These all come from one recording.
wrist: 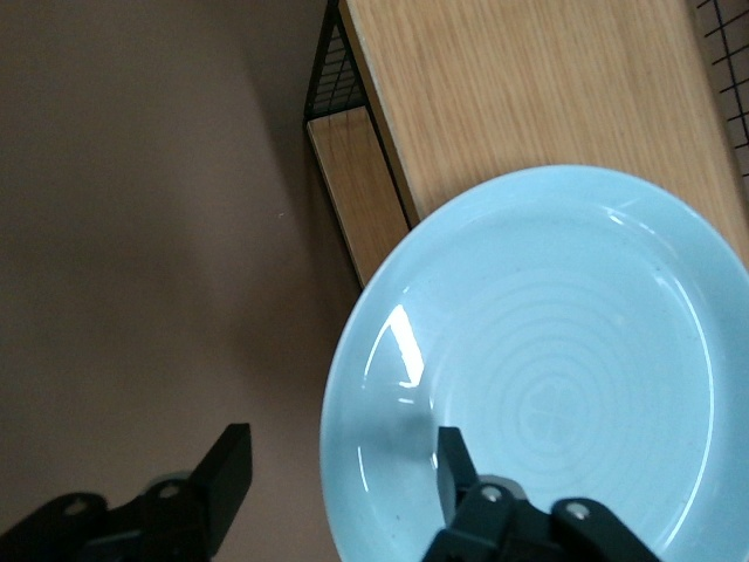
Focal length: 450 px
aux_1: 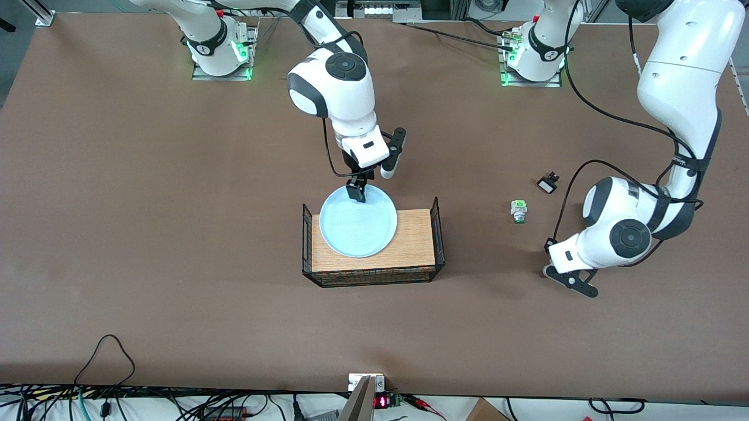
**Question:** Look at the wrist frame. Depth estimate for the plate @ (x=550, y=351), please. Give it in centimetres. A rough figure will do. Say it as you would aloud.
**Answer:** Eighteen centimetres

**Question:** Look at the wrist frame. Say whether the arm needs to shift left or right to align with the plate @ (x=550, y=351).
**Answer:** Right

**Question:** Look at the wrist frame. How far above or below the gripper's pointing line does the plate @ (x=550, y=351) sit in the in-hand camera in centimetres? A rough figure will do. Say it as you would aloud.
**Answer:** Three centimetres up

